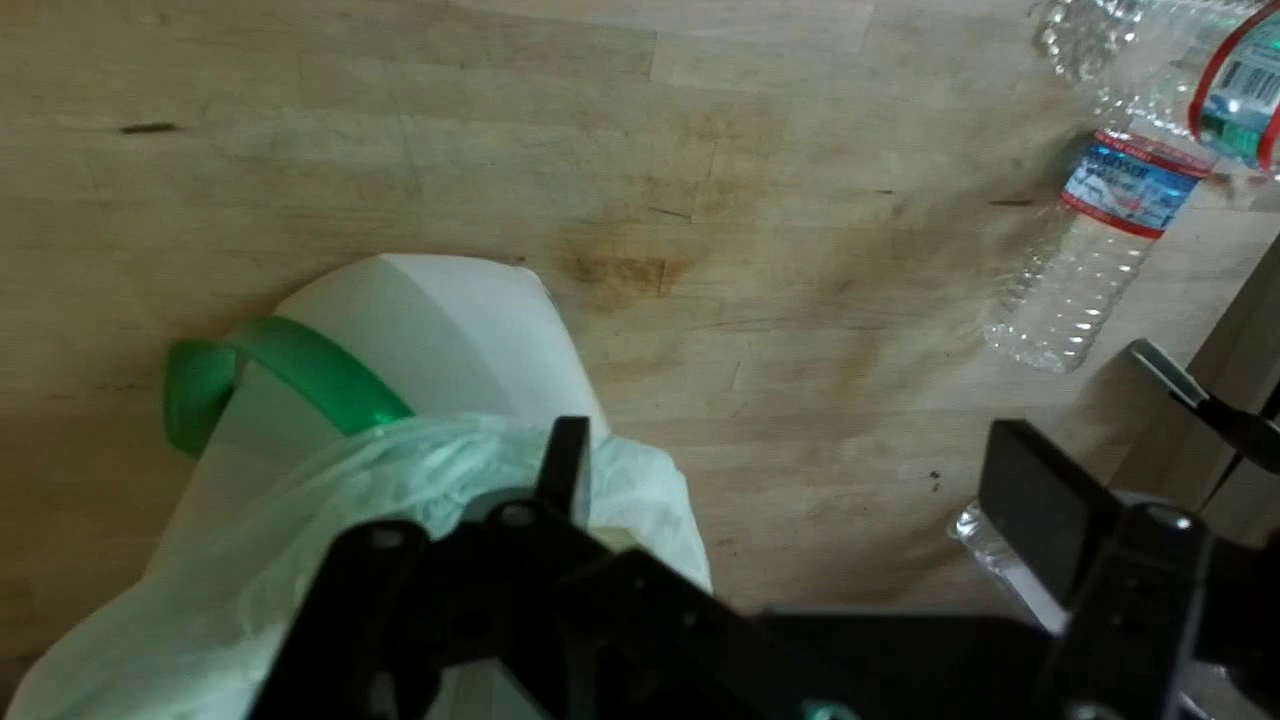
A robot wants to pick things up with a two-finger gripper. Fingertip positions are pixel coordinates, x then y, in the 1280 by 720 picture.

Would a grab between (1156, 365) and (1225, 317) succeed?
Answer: No

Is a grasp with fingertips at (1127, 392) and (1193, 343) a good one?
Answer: Yes

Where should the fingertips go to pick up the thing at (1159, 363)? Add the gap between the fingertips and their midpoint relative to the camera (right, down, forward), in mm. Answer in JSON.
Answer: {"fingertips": [[1136, 385], [1183, 350]], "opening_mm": 39, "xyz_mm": [383, 4, 547]}

